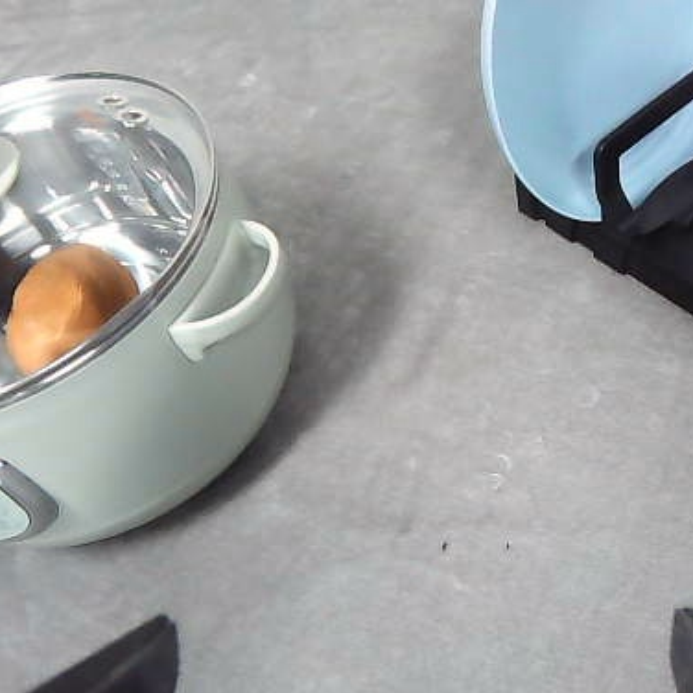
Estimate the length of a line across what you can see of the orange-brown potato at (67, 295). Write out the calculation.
Actual span ≈ 7.5 cm
Opposite edges: (8, 349), (112, 256)
Span in pixels = √((112 − 8)² + (349 − 256)²) = 140 px
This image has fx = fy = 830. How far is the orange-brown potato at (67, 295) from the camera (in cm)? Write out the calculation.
Distance from the camera = focal length × actual span ÷ span in pixels = 830 × 7.5 ÷ 140 = 44.5 cm
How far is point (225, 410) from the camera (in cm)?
43.0
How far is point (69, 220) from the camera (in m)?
0.514
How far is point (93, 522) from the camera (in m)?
0.425
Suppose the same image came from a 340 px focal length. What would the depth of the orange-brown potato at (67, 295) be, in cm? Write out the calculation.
Distance from the camera = focal length × actual span ÷ span in pixels = 340 × 7.5 ÷ 140 = 18.2 cm
